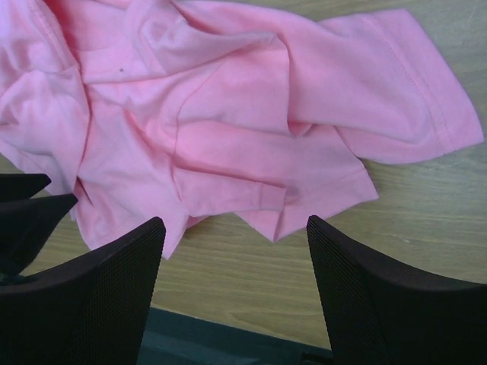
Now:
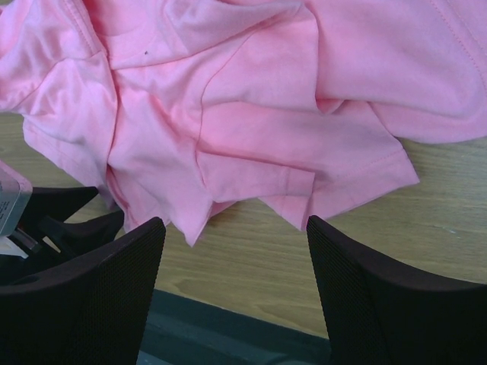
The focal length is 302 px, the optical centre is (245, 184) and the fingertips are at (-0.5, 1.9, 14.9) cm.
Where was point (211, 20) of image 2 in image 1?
[189, 46]
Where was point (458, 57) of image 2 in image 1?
[409, 91]
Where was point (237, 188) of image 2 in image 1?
[212, 203]
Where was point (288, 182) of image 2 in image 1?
[261, 197]
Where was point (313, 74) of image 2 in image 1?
[285, 99]
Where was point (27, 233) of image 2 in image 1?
out of view
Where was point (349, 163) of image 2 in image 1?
[317, 180]
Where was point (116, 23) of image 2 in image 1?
[89, 38]
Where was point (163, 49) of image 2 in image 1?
[139, 68]
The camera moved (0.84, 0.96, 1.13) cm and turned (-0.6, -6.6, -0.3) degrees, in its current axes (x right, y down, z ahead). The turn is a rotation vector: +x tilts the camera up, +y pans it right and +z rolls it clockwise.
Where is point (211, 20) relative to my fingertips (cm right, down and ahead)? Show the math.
In image 1: (189, 46)
Lens distortion: small
Corrected for the turn = (189, 46) rotated by (0.6, 6.6, 0.3) degrees = (225, 44)
Disparity in y = 44 − 20 = 24 px
Pixels from centre = 44 − 184 = -140 px
Depth = (focal length × move down − pixels from centre × move ahead) / disparity = (302 × 0.96 − (-140) × 1.13) / 24 = (289.92 − (-158.2)) / 24 = 448.12 / 24 = 18.7 cm
Right of the camera = (x − centre x) × depth / focal length = (211 − 245) × 18.7 / 302 = -2.1 cm
Down from the camera = (y − centre y) × depth / focal length = (20 − 184) × 18.7 / 302 = -10.2 cm
From the fingertips = (right, down, depth) − fingertips = (-2.1, -10.2, 18.7) − (-0.5, 1.9, 14.9) = (-1.6, -12.1, 3.8) cm
Between the fingers? no
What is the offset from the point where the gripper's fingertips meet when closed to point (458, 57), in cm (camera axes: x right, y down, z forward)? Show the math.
In image 1: (409, 91)
Lens distortion: small
Corrected for the turn = (409, 91) rotated by (0.6, 6.6, 0.3) degrees = (459, 81)
Disparity in y = 81 − 57 = 24 px
Pixels from centre = 81 − 184 = -103 px
Depth = (focal length × move down − pixels from centre × move ahead) / disparity = (302 × 0.96 − (-103) × 1.13) / 24 = (289.92 − (-116.39)) / 24 = 406.31 / 24 = 16.9 cm
Right of the camera ≈ 12.1 cm
Down from the camera ≈ -7.2 cm
From the fingertips = (right, down, depth) − fingertips = (12.1, -7.2, 16.9) − (-0.5, 1.9, 14.9) = (12.6, -9.1, 2.0) cm
Between the fingers? no
